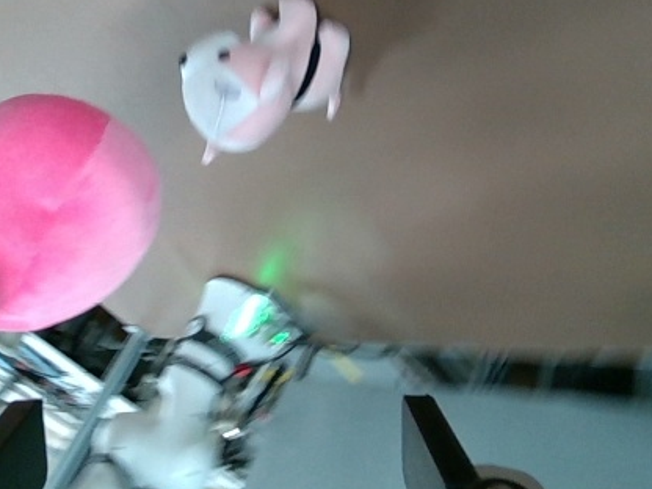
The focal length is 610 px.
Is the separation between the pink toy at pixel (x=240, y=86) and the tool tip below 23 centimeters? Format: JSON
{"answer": false}
